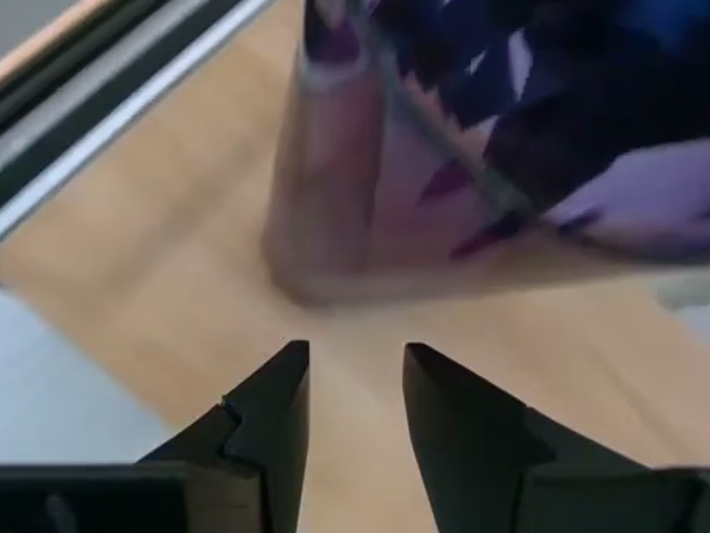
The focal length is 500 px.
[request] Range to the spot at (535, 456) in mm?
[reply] About 62 mm.
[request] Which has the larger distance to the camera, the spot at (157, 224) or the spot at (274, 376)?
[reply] The spot at (157, 224).
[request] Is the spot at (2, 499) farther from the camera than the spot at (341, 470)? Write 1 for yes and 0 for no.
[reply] 0
